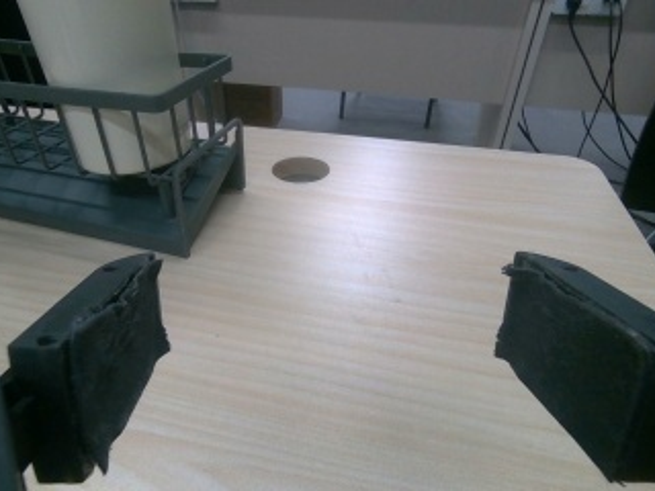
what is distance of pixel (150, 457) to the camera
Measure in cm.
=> 17.7
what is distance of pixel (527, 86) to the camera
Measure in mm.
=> 1427
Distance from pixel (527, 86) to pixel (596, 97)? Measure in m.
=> 0.195
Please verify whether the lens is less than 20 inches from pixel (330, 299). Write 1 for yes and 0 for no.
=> 1
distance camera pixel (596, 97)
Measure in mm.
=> 1389
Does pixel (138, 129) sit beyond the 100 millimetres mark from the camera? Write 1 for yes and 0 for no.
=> 1
